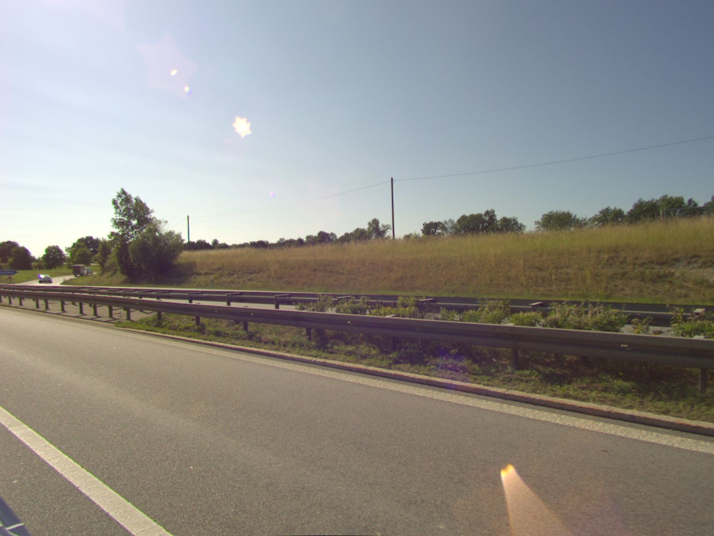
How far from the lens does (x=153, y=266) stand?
162 feet

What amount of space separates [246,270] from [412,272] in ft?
61.1

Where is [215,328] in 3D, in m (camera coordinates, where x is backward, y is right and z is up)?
(-10.68, -3.45, -1.43)

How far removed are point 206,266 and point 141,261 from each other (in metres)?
8.40

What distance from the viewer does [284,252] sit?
4930 centimetres

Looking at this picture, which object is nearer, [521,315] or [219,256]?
[521,315]

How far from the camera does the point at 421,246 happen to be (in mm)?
34329

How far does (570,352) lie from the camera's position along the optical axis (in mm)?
5400

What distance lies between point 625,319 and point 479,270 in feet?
70.0

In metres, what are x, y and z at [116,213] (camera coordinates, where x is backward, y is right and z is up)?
(-56.50, -31.50, 6.88)

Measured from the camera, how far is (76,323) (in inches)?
562

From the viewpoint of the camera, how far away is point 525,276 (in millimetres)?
24918

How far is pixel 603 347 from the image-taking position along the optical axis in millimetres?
5242

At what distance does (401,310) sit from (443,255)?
901 inches

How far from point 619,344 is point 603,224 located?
2666 centimetres

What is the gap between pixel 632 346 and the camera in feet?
16.6

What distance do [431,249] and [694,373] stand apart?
93.8 feet

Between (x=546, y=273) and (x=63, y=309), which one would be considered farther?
(x=546, y=273)

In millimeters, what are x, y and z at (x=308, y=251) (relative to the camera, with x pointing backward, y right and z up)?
(-45991, -5063, 1691)

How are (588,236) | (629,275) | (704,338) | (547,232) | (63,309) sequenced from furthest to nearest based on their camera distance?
1. (547,232)
2. (588,236)
3. (629,275)
4. (63,309)
5. (704,338)

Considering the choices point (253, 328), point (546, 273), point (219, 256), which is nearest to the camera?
point (253, 328)

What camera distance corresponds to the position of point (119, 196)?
185 feet
